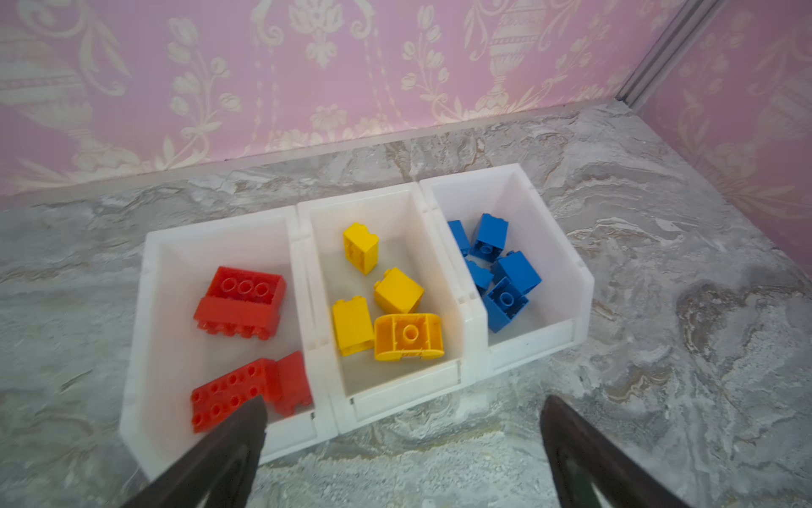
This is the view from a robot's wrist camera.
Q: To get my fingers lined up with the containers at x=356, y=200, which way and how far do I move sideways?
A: 4.1 centimetres to the left
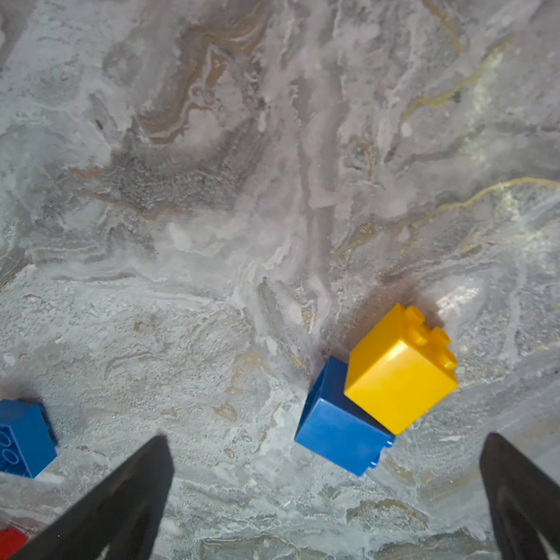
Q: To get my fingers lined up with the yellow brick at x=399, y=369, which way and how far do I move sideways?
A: 3.3 centimetres to the right
